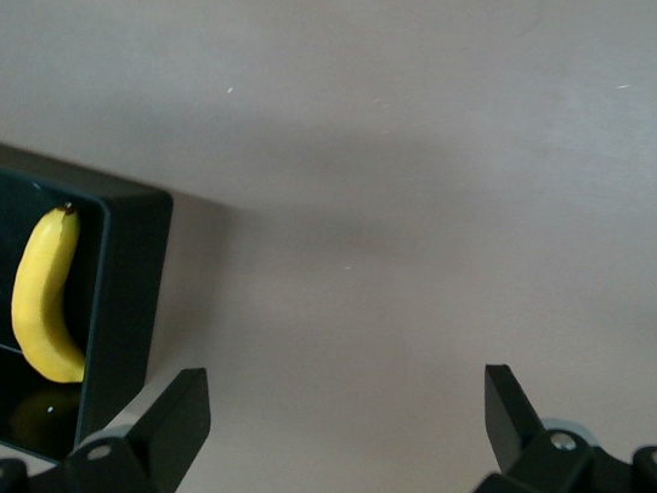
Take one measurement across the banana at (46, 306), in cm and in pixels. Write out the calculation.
Real size ≈ 16.5 cm
Endpoints: (43, 216), (49, 378)
Size in the image = √((49 − 43)² + (378 − 216)²) = 162 px
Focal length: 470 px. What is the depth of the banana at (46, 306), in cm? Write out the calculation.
Distance from the camera = focal length × real size / size in the image = 470 × 16.5 / 162 = 47.9 cm
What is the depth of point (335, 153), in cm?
42.5
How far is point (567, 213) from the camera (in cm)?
39.7
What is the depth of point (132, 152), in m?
0.459
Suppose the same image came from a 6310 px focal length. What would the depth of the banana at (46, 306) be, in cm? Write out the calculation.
Distance from the camera = focal length × real size / size in the image = 6310 × 16.5 / 162 = 642.7 cm
